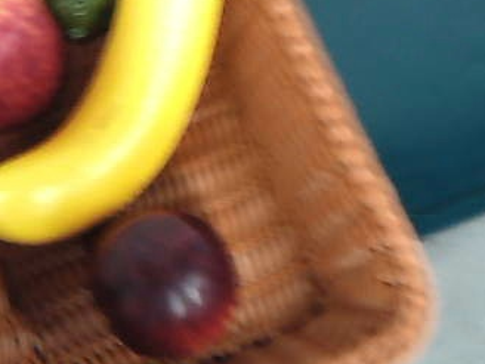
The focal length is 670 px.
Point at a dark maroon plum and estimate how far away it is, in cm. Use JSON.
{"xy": [166, 277], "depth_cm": 25.0}
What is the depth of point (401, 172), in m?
0.347
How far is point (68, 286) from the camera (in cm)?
30.4
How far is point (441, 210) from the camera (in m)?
0.346
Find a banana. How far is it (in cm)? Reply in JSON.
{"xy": [56, 188], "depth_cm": 26.5}
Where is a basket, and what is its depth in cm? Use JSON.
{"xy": [8, 344], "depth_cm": 28.3}
